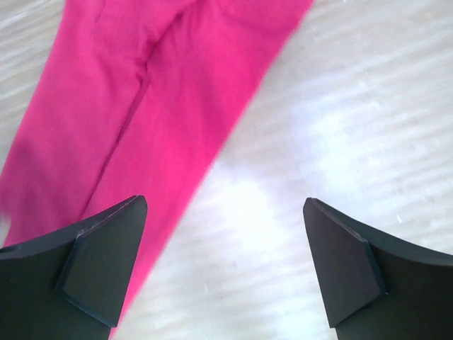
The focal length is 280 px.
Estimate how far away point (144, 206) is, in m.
0.153
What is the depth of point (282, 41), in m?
0.276
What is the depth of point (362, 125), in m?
0.294
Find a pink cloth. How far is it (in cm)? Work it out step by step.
Position in the image: (148, 83)
Endpoints: (50, 56), (215, 156)
Span in the image = √((215 − 50)² + (156 − 56)²) = 193 px
True span ≈ 19.9 cm
Depth = focal length × true span ÷ span in the image = 280 × 19.9 ÷ 193 = 28.9 cm
